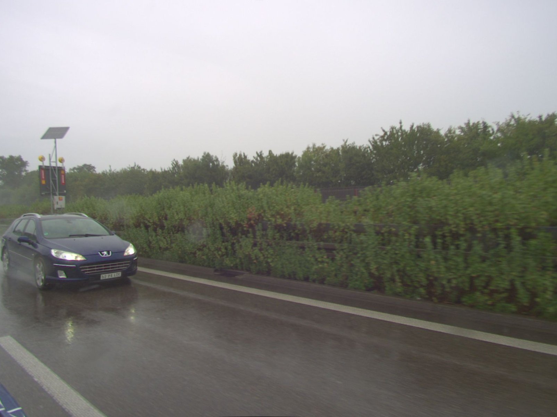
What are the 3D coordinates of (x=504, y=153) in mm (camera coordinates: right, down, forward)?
(15362, -3657, 24475)

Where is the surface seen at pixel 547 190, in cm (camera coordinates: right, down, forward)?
(470, -31, 634)

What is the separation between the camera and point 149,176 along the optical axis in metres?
61.2

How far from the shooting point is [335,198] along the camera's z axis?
8.05 meters

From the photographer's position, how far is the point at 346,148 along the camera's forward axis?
31.6 meters

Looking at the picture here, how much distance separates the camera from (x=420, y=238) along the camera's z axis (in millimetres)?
6270

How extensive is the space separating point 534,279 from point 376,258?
2.23 m

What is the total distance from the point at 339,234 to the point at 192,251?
381cm

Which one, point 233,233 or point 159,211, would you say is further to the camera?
point 159,211

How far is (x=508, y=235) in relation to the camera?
534 cm

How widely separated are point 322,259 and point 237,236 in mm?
2705

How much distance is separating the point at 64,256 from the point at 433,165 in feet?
87.9

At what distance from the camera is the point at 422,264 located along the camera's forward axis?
225 inches

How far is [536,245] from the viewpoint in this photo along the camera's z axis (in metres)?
5.05

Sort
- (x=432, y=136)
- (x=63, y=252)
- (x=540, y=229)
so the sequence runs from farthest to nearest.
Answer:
(x=432, y=136)
(x=63, y=252)
(x=540, y=229)

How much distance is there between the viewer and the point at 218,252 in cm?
891

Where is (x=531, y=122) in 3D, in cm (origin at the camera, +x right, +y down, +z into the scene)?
(1817, -603, 2592)

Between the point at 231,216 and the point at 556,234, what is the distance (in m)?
6.15

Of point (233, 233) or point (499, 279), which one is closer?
point (499, 279)

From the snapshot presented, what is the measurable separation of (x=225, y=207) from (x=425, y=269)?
16.8 ft

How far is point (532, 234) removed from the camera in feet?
16.6

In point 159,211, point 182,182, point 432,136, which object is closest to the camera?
point 159,211

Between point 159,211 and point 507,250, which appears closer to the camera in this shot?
point 507,250
